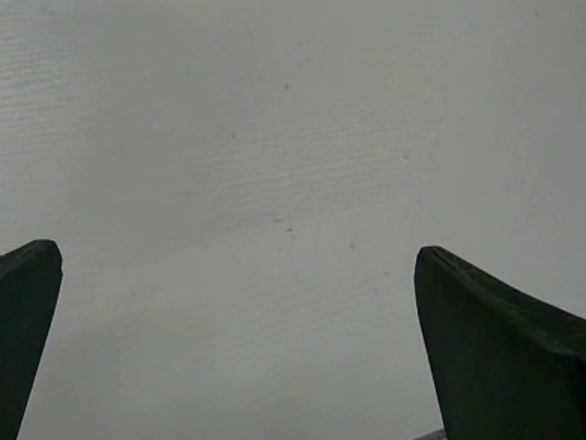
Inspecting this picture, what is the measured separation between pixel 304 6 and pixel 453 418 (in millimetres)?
239

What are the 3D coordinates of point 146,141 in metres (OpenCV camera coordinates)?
(-0.068, -0.036, 0.269)

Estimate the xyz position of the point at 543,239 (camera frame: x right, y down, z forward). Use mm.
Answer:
(148, 11, 358)

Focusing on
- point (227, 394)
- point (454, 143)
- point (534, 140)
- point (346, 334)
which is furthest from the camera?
point (534, 140)

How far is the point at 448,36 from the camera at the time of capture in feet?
1.121

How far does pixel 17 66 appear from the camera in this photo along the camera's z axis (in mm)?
248

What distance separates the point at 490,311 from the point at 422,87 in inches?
9.74

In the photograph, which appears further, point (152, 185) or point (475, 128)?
point (475, 128)

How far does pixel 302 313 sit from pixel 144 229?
88 millimetres

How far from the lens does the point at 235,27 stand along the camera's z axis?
0.950 feet

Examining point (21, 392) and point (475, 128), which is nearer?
point (21, 392)

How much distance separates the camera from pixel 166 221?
0.886ft

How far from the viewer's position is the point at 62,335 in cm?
24.9

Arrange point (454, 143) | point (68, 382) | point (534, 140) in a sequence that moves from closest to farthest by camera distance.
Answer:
point (68, 382)
point (454, 143)
point (534, 140)

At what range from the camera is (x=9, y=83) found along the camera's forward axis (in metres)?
0.246

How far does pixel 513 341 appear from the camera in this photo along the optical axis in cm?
9.6

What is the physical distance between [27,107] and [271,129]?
0.115 metres

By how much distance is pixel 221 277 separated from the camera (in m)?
0.279

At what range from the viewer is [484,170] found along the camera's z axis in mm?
344

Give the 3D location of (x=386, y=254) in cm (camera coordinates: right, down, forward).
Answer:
(4.9, 1.8, 31.6)

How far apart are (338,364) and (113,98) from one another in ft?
0.557

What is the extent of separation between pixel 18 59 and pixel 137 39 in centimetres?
5.4

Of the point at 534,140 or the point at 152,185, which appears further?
the point at 534,140
